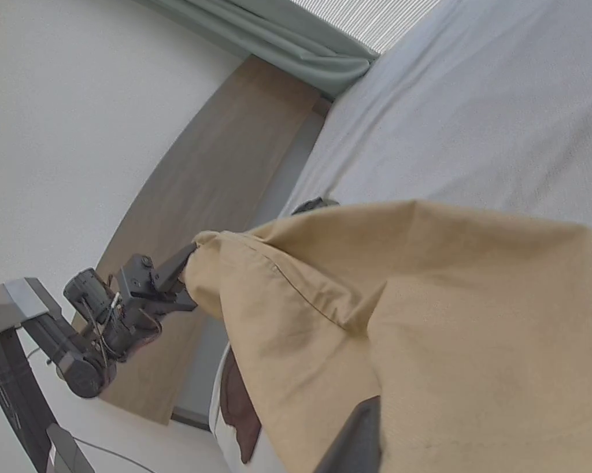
The real-world distance between point column 398, row 20 and point column 210, row 196 is approximately 39.7 in.
The segment joining point column 535, row 187 and point column 367, row 65 has a length of 46.6 in.
From where the picture was taken, point column 132, row 115 is about 44.9 in away.
From the lens, point column 535, row 187 is about 7.2 in away.
The z-distance from the camera to point column 420, row 124 is 17.1 in.
Looking at point column 398, row 20 and point column 395, row 151, what sits nearer the lens is point column 395, row 151.
From the viewpoint of this photo, point column 367, row 65 is 45.1 in away.
Straight-line distance, point column 132, row 115 to point column 395, row 151: 44.0 in.
